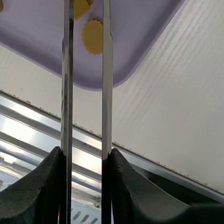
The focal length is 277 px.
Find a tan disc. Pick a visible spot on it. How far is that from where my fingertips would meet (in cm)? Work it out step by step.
Where the fingertips would meet: at (86, 154), depth ≈ 14.9 cm
Tan disc: at (92, 36), depth ≈ 20.3 cm
Forward = object depth - fingertip depth = 20.3 - 14.9 = 5.4 cm
Right of the fingertips ≈ 0.4 cm
Down from the fingertips ≈ -8.0 cm
Distance = sqrt(forward^2 + right^2 + down^2) = sqrt(5.4^2 + 0.4^2 + (-8.0)^2) = 9.7 cm
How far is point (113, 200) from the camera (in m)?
0.11
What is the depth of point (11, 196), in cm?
8.2
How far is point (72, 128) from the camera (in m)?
0.26
